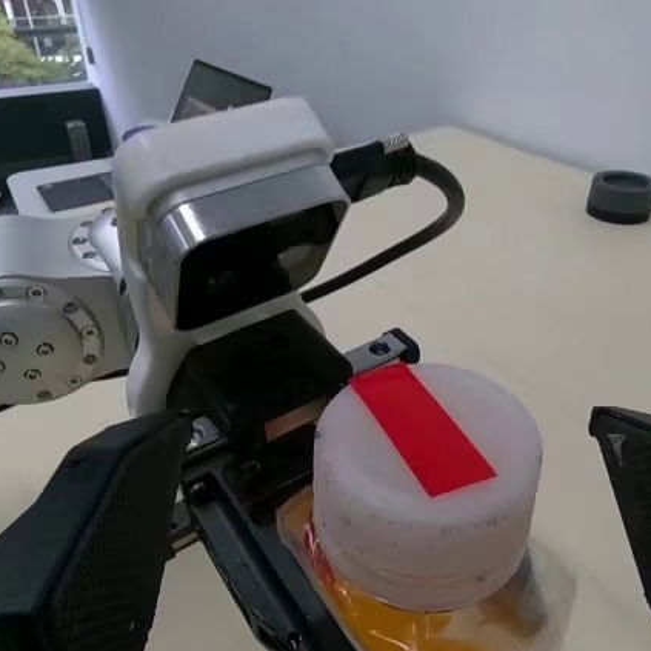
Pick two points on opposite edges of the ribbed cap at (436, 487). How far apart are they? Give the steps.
Actual size ≈ 3.7 cm
Edge pixels: (314, 487), (537, 487)
Size in the image = 537 - 314 = 223 px
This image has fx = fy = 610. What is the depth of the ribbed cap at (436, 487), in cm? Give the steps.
Depth = focal length × actual size / size in the image = 610 × 3.7 / 223 = 10.1 cm
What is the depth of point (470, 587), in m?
0.10
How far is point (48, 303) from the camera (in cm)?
19.2
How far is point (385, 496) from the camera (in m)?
0.09
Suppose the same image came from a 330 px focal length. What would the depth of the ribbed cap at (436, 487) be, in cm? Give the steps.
Depth = focal length × actual size / size in the image = 330 × 3.7 / 223 = 5.5 cm
